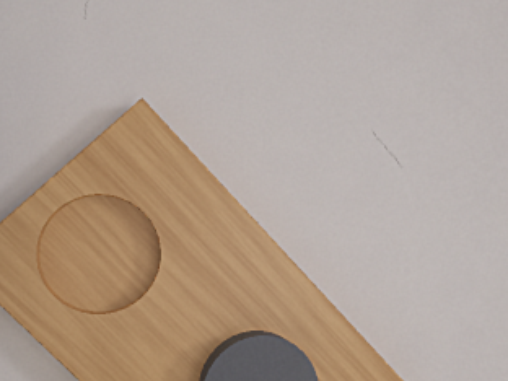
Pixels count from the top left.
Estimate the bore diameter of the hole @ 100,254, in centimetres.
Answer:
3.3
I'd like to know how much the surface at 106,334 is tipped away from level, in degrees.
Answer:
0
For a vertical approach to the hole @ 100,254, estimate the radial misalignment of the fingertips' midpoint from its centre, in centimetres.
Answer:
5.1
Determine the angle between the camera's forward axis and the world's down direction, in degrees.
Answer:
12
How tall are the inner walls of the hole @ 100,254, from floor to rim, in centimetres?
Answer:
0.6
